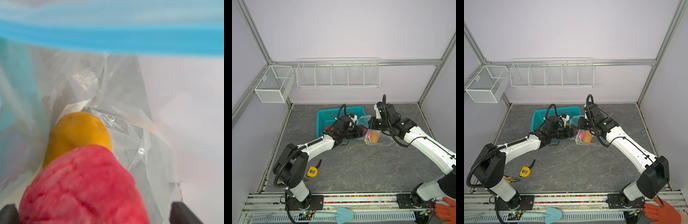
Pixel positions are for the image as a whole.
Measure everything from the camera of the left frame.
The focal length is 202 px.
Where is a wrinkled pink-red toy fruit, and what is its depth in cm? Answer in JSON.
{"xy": [85, 219], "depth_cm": 7.8}
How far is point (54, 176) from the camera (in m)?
0.091
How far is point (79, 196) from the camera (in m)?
0.083
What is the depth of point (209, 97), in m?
0.563
